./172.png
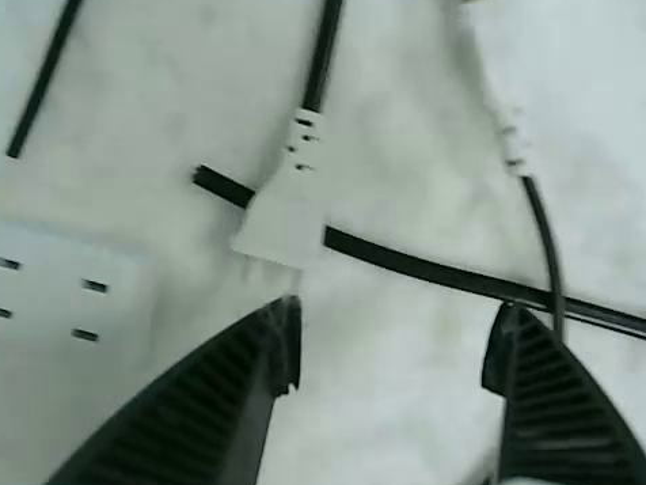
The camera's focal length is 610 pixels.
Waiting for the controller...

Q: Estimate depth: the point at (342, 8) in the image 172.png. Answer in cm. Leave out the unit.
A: 15.1
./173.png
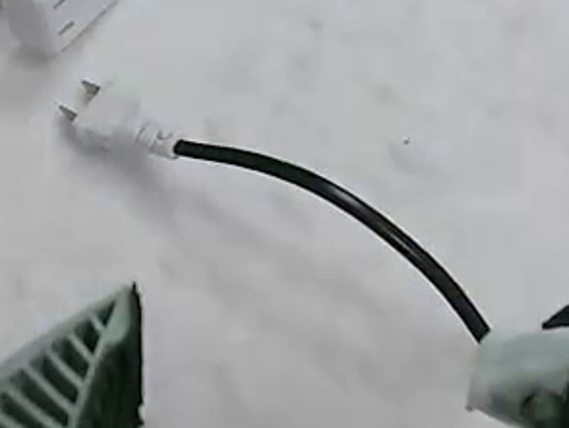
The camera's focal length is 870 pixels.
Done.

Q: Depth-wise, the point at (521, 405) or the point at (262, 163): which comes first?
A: point at (521, 405)
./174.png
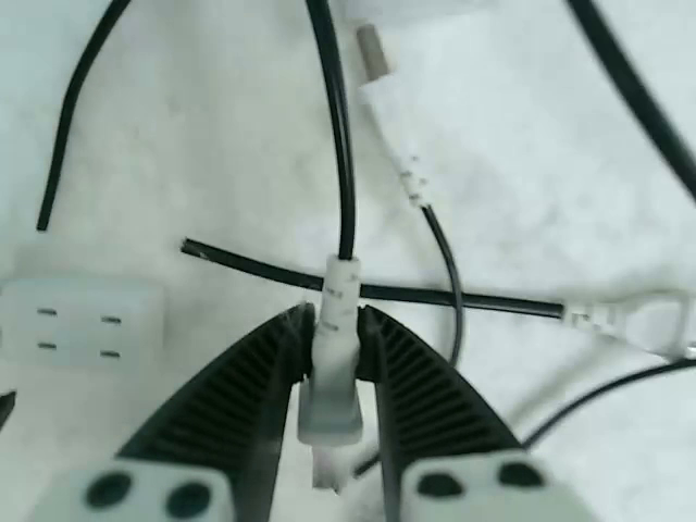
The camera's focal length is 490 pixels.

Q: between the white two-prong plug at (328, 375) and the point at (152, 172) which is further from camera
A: point at (152, 172)
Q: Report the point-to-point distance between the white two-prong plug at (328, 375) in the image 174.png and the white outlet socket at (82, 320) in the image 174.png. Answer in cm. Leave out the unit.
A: 8.7
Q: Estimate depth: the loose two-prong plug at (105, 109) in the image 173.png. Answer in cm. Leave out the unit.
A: 27.9
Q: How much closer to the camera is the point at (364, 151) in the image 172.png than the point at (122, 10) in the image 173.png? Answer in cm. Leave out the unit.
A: 14.5
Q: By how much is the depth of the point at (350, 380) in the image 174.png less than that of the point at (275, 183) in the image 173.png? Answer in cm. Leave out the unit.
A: 14.2
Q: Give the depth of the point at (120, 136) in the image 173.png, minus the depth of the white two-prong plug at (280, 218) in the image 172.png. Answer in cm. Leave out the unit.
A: 11.9
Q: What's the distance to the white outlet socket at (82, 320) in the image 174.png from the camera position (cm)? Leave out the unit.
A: 15.6
